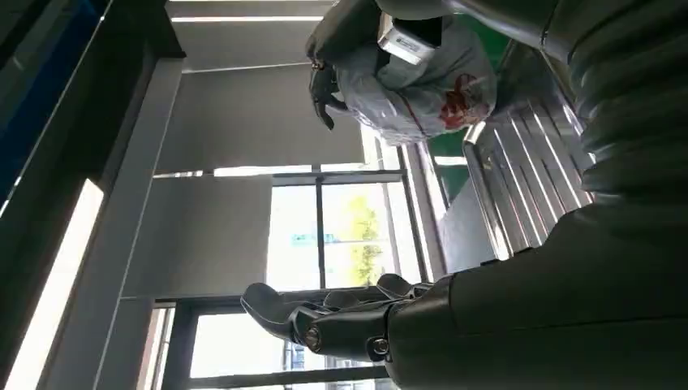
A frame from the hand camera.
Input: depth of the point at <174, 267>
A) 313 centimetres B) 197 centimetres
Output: B) 197 centimetres
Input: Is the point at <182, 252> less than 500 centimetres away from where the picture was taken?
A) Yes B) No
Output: A) Yes
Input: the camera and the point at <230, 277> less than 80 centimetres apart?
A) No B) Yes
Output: A) No
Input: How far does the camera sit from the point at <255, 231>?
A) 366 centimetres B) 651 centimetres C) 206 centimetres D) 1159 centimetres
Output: C) 206 centimetres
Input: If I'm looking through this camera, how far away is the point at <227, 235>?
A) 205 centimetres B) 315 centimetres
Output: A) 205 centimetres
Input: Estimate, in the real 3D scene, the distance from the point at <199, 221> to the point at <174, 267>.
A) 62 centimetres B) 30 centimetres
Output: B) 30 centimetres
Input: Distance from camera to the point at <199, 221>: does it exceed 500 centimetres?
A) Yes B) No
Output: B) No
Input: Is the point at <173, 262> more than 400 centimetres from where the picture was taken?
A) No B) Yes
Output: A) No
